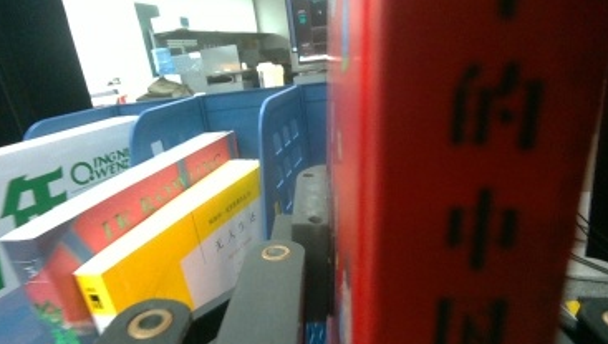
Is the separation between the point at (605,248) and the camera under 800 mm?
No.
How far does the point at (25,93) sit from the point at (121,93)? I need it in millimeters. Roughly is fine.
2488 mm.
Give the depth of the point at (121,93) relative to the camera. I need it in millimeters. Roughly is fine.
3528 mm.
